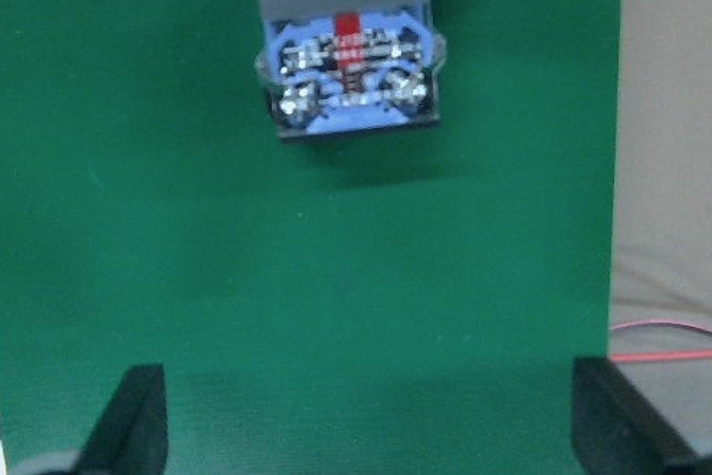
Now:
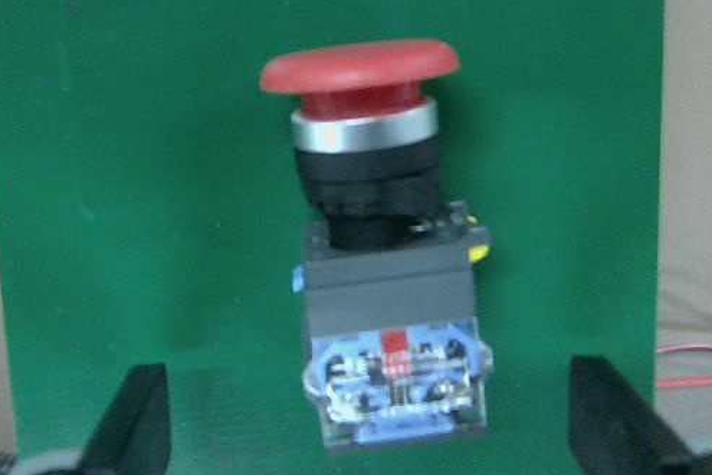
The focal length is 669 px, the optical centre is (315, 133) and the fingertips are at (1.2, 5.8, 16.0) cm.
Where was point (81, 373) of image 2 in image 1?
[68, 351]
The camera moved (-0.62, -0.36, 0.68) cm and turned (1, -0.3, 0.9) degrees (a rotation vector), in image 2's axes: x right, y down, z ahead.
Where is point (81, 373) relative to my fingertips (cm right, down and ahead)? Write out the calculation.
Match in image 1: (68, 351)
Lens distortion: small
Without the rotation = (68, 351) rotated by (-1, 0.3, -0.9) degrees = (74, 367)
Shift in x = 74 − 81 = -7 px, too small to triangulate
Estimated depth ≈ 15.0 cm
Right of the camera = (x − centre x) × depth ÷ focal length = (81 − 315) × 15.0 ÷ 669 = -5.2 cm
Down from the camera = (y − centre y) × depth ÷ focal length = (373 − 133) × 15.0 ÷ 669 = 5.4 cm
From the fingertips = (right, down, depth) − fingertips = (-5.2, 5.4, 15.0) − (1.2, 5.8, 16.0) = (-6.4, -0.4, -1.0) cm
Is that point where the fingertips would close? no
